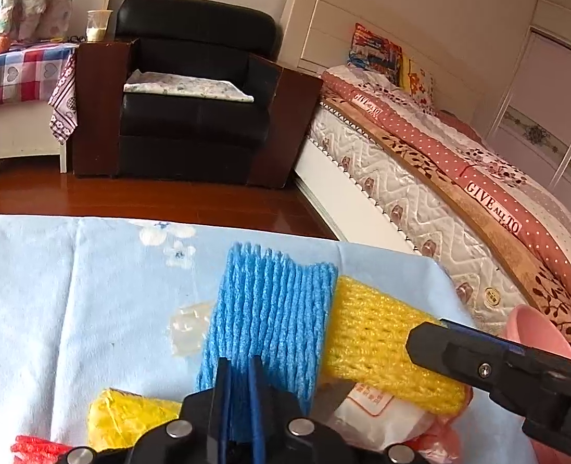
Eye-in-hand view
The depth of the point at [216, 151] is 47.3 in.
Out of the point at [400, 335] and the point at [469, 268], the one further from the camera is the point at [469, 268].
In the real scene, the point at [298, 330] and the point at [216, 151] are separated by 45.6 in, point to point.
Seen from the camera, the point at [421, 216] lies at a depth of 32.7 in.
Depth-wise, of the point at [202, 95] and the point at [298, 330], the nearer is the point at [298, 330].
